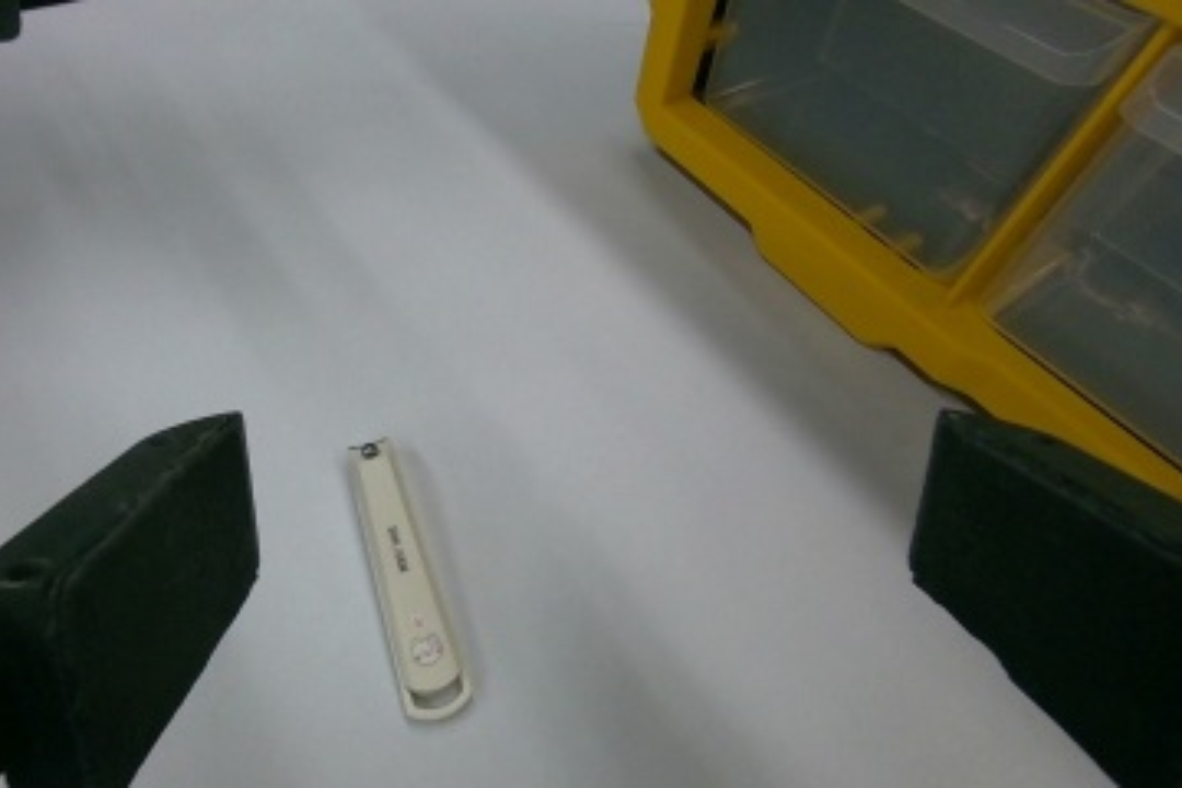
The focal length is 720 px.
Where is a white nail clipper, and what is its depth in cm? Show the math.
Location: (435, 681)
Edge pixels: (376, 441), (442, 716)
Apparent span = sqrt((442 - 376)^2 + (716 - 441)^2) = 283 px
Actual span ≈ 6.7 cm
Distance = focal length * actual span / apparent span = 720 * 6.7 / 283 = 17.0 cm
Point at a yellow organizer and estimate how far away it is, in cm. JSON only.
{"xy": [907, 303], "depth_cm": 21.1}
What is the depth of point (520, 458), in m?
0.199
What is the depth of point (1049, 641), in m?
0.074
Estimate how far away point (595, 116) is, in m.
0.297
